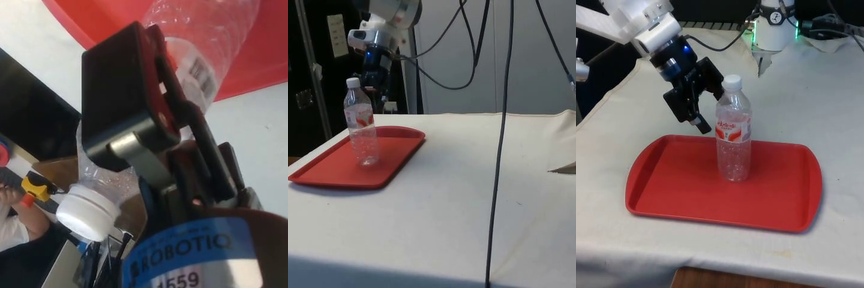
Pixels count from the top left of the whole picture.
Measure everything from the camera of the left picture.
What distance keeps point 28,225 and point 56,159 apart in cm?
73.6

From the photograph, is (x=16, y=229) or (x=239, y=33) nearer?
(x=239, y=33)

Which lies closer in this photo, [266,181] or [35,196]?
[266,181]

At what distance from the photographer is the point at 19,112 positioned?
61.96 inches

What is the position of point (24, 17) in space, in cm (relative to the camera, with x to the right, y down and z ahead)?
(-14.3, -15.2, 51.2)

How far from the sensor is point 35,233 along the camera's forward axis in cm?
170.1

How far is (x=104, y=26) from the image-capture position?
1.437ft

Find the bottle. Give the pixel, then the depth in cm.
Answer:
(209, 26), 28.3 cm

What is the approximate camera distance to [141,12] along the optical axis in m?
0.413

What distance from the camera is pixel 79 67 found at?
21.64 inches

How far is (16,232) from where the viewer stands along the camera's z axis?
1664 millimetres

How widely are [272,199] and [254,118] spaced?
7.58 inches

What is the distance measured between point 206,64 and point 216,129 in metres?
0.264

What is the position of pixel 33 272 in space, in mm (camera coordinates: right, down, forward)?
(-464, 540, 1760)

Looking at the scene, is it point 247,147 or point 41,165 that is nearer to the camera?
point 247,147

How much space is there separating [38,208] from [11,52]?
1221 millimetres

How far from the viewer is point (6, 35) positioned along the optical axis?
0.566 m

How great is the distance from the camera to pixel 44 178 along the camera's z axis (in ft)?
4.274
